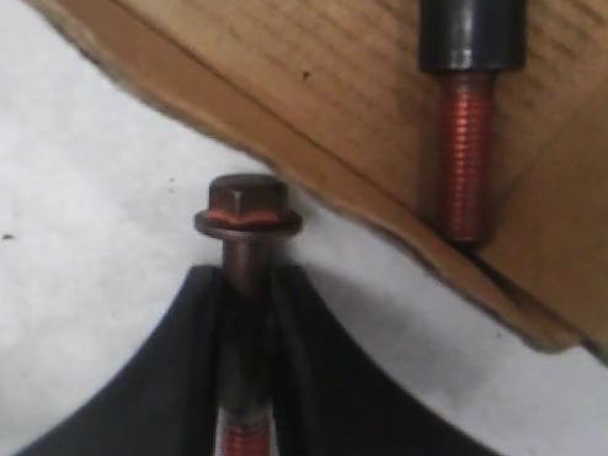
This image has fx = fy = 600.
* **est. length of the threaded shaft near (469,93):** 3.1 cm.
